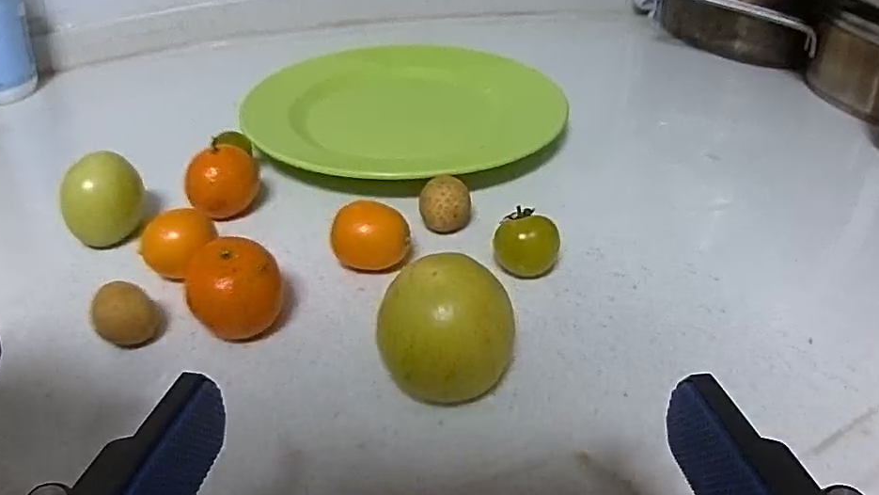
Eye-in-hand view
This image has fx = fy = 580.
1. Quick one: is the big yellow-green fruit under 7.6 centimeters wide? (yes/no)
Yes.
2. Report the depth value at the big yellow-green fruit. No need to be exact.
Approx. 18 centimeters.
